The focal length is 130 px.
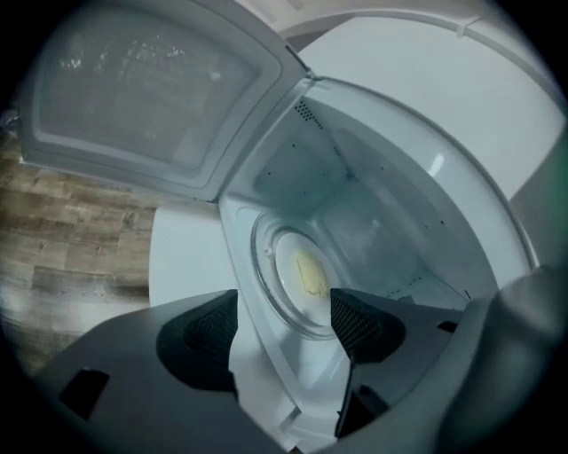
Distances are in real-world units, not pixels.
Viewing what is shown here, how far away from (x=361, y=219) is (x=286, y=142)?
0.812ft

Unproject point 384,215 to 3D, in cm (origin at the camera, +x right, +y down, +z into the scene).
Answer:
(21.8, -2.4, 25.7)

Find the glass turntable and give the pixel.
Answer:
(264, 258)

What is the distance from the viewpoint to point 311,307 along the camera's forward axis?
164 millimetres

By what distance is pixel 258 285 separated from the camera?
143 millimetres

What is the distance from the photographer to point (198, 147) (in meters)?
0.133

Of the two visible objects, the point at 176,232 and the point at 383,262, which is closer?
the point at 176,232

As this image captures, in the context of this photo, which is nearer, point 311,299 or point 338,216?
point 311,299

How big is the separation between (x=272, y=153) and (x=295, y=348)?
0.251m

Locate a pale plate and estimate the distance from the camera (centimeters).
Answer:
(287,277), 17.3 centimeters

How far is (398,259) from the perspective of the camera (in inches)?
9.17

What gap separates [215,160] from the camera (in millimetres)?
153

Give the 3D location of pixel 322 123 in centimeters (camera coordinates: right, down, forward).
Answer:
(5.1, -14.3, 15.7)

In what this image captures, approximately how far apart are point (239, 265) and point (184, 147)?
0.525 feet

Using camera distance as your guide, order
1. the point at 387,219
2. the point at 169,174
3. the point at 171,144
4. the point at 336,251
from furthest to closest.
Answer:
1. the point at 336,251
2. the point at 387,219
3. the point at 169,174
4. the point at 171,144

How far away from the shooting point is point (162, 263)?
11.8 centimetres

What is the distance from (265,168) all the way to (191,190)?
0.382 feet

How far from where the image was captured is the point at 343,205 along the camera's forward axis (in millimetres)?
332

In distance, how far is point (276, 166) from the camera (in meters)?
0.201
